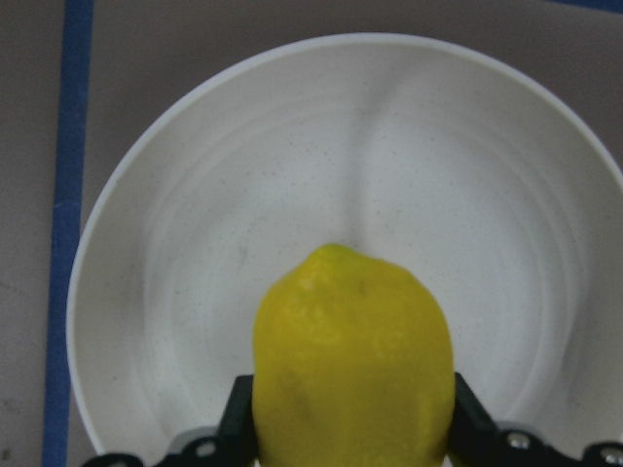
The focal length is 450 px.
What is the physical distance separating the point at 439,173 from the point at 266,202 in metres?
0.064

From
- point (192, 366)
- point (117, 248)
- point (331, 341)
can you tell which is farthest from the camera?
point (192, 366)

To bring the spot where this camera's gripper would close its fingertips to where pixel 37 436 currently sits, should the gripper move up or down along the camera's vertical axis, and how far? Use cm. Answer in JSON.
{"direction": "down", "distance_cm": 2.3}

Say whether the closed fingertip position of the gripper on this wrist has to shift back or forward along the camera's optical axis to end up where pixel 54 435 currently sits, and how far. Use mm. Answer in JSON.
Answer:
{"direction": "forward", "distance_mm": 19}

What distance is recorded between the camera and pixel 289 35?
0.525 ft

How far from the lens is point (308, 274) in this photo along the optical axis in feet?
0.453

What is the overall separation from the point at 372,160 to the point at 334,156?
1.4 cm

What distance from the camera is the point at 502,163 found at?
16.1 cm

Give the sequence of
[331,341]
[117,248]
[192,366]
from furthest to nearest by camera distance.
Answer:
[192,366] → [117,248] → [331,341]

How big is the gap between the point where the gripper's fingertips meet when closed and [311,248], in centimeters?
5.4

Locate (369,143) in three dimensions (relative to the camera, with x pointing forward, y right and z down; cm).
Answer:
(16.1, 2.0, -3.2)

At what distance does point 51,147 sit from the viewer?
0.163 meters

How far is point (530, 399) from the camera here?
0.177m

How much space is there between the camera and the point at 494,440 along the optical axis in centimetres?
11.1

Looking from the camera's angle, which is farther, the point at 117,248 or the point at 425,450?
the point at 117,248

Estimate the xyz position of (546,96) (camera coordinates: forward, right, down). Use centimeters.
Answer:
(14.3, 7.4, -4.3)

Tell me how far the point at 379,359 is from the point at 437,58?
0.094 meters

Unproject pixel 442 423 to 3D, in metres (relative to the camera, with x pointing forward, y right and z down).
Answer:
(0.131, 0.037, 0.055)

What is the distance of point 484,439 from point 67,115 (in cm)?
16.8

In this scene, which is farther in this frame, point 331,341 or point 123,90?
point 123,90

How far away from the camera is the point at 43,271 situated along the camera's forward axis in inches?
6.68

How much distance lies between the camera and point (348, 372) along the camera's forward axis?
12.7cm

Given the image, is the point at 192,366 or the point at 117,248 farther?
the point at 192,366

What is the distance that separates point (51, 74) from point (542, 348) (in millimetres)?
208

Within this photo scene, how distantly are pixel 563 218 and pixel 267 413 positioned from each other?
4.79 inches

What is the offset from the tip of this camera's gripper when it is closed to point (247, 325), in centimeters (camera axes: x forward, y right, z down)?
(1.0, -3.7, -2.3)

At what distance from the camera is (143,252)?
0.158m
